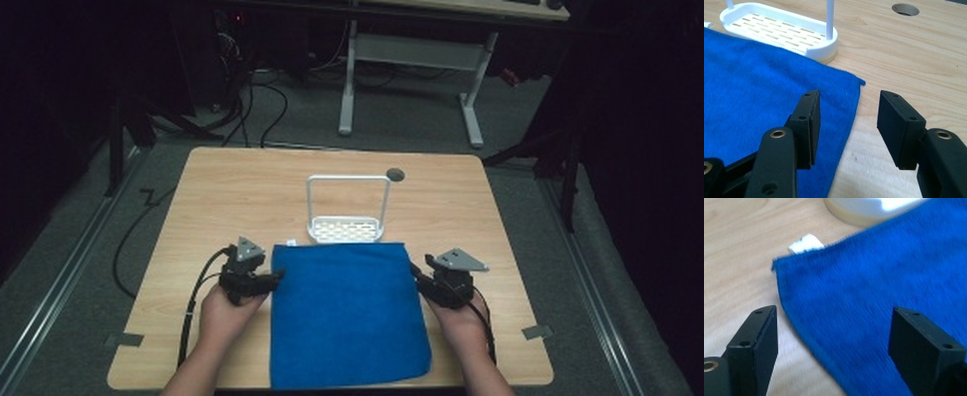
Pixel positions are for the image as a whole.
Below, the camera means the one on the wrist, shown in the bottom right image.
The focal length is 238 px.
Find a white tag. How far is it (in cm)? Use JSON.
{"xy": [806, 243], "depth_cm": 16.6}
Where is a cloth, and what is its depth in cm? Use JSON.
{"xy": [929, 278], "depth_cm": 15.3}
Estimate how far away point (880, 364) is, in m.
0.124
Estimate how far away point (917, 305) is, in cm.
14.3
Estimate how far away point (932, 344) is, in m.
0.071
